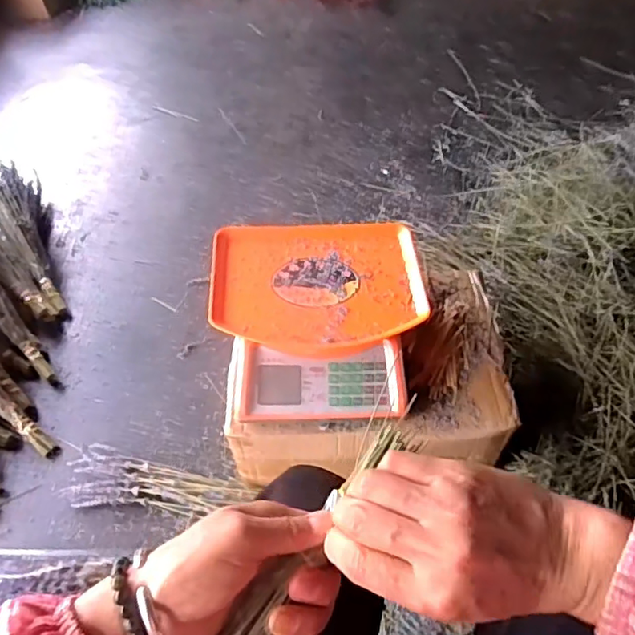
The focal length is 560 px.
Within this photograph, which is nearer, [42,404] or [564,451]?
[564,451]

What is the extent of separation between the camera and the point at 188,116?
1.553m

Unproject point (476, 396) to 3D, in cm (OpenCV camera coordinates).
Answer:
(22.7, 11.3, 80.4)

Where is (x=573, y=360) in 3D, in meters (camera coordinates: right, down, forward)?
(0.439, 0.074, 0.967)

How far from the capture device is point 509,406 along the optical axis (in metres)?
0.787

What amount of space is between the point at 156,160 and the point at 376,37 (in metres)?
0.878

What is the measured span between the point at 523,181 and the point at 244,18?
1.160 metres

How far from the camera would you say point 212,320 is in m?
0.746

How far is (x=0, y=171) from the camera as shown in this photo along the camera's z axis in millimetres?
1186

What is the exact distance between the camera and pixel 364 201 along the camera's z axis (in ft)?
4.330

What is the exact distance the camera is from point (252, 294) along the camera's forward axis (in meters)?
0.777

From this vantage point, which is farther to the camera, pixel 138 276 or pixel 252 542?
pixel 138 276

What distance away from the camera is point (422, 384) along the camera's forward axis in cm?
81.0

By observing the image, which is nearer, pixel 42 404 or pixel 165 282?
pixel 42 404

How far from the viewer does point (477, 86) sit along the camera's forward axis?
5.340 feet

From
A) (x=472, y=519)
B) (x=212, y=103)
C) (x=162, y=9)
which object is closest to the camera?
(x=472, y=519)

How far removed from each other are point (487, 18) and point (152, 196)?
52.93 inches

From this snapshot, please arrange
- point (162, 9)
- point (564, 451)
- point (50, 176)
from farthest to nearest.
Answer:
point (162, 9) > point (50, 176) > point (564, 451)

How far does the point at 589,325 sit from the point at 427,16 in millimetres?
1366

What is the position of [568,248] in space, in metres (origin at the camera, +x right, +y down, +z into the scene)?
(0.495, -0.135, 1.111)

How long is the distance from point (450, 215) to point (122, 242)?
73.3 centimetres

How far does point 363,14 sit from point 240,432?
5.463ft

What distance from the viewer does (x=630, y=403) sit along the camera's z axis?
905 mm
